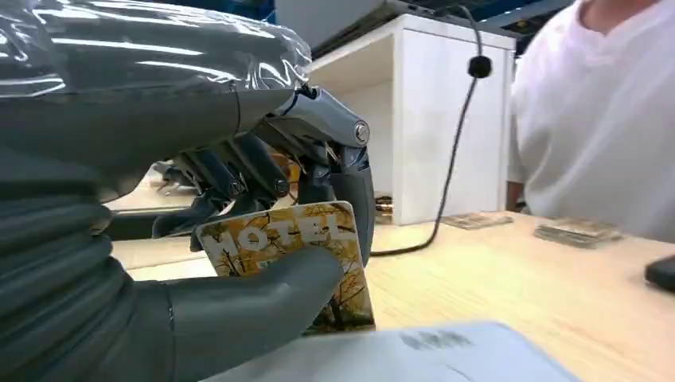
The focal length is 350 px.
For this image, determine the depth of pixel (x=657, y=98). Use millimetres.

Its depth is about 383 millimetres.

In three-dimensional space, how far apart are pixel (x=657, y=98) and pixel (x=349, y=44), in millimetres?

It's about 365 millimetres.

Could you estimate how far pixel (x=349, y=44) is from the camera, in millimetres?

Somewhere near 471 millimetres.

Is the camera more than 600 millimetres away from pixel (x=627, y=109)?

nope

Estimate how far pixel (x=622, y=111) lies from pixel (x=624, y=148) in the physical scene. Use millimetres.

The distance is about 44 millimetres.

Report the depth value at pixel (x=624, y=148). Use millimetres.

The camera is 416 millimetres from pixel (x=624, y=148).

